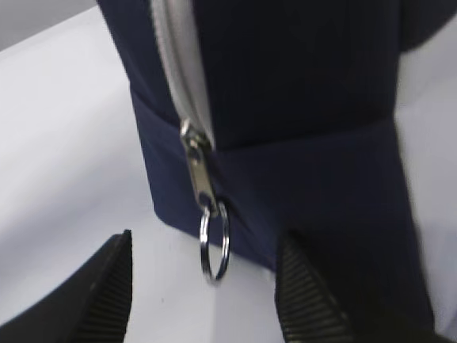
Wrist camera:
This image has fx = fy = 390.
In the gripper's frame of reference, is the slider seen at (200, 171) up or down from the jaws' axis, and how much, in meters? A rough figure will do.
Up 0.02 m.
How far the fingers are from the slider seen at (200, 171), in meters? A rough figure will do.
0.03 m.
